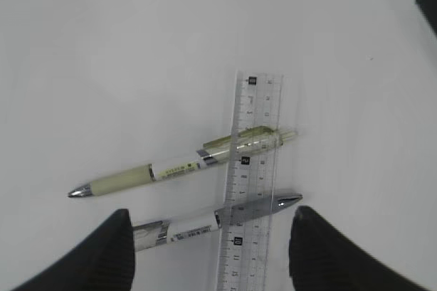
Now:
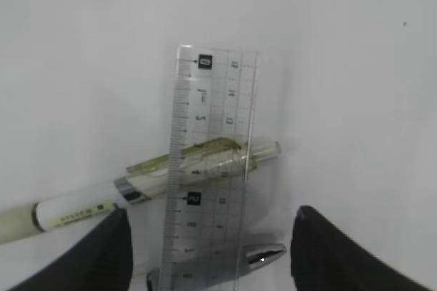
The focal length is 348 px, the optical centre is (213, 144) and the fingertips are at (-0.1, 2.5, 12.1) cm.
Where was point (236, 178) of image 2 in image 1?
[271, 149]
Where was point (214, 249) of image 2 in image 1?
[257, 192]
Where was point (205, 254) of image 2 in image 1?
[252, 195]
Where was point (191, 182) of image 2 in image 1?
[244, 151]
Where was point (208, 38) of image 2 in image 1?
[254, 67]
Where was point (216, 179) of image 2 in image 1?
[258, 149]
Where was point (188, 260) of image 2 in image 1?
[241, 198]
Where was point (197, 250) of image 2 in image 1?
[247, 192]
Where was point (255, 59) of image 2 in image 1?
[281, 79]
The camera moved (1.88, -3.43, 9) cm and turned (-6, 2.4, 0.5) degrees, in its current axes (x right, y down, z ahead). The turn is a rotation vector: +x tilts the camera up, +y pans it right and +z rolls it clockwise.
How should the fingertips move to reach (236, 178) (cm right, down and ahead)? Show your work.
In image 1: (271, 149)
Lens distortion: small
With the camera's turn undone = (271, 149) rotated by (6, -2.4, -0.5) degrees = (256, 112)
Shift in y = 112 - 178 = -66 px
Pixels from centre = 112 - 144 = -32 px
Depth = (focal length * move down - pixels from centre * move ahead) / shift = (348 * (-3.43) - (-32) * 9) / (-66) = (-1193.64 - (-288)) / (-66) = -905.64 / (-66) = 13.7 cm
Right of the camera = (x - centre x) * depth / focal length = (236 - 213) * 13.7 / 348 = 0.9 cm
Down from the camera = (y - centre y) * depth / focal length = (178 - 144) * 13.7 / 348 = 1.3 cm
Offset = (right, down, depth) - fingertips = (0.9, 1.3, 13.7) - (-0.1, 2.5, 12.1) = (1.0, -1.2, 1.6) cm
Is that point where the fingertips would close? no
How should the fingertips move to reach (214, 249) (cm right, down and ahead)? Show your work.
In image 1: (257, 192)
Lens distortion: small
With the camera's turn undone = (257, 192) rotated by (6, -2.4, -0.5) degrees = (242, 155)
Shift in y = 155 - 249 = -94 px
Pixels from centre = 155 - 144 = 11 px
Depth = (focal length * move down - pixels from centre * move ahead) / shift = (348 * (-3.43) - 11 * 9) / (-94) = (-1193.64 - 99) / (-94) = -1292.64 / (-94) = 13.8 cm
Right of the camera = (x - centre x) * depth / focal length = (214 - 213) * 13.8 / 348 = 0.0 cm
Down from the camera = (y - centre y) * depth / focal length = (249 - 144) * 13.8 / 348 = 4.2 cm
Offset = (right, down, depth) - fingertips = (0.0, 4.2, 13.8) - (-0.1, 2.5, 12.1) = (0.1, 1.7, 1.7) cm
Is that point where the fingertips would close? no
